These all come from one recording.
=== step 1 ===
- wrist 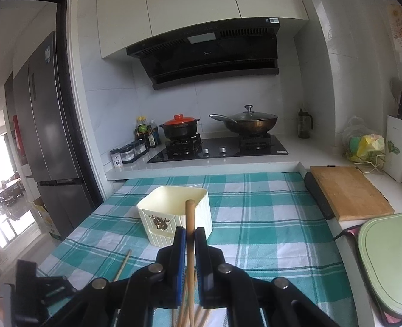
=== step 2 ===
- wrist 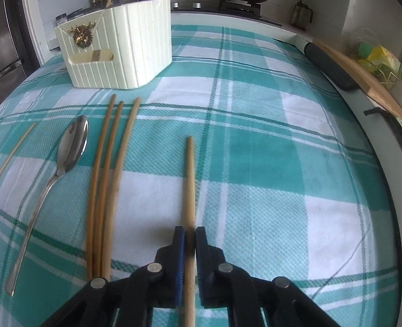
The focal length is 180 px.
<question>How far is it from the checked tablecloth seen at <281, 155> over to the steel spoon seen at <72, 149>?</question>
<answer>That's roughly 207mm.</answer>
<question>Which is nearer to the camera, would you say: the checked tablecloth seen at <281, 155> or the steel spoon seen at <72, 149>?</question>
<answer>The steel spoon is nearer.</answer>
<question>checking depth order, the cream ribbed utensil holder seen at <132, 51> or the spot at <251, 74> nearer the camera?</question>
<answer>The cream ribbed utensil holder seen at <132, 51> is closest.</answer>
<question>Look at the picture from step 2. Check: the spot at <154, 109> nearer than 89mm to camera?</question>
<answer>no</answer>
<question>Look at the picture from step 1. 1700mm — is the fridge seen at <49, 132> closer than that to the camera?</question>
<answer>yes</answer>
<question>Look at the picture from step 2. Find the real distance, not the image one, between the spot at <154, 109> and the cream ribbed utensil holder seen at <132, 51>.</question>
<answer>About 86mm.</answer>
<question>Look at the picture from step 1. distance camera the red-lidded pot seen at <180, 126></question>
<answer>Its depth is about 1047mm.</answer>
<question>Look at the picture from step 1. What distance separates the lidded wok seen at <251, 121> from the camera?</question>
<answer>It's about 892mm away.</answer>
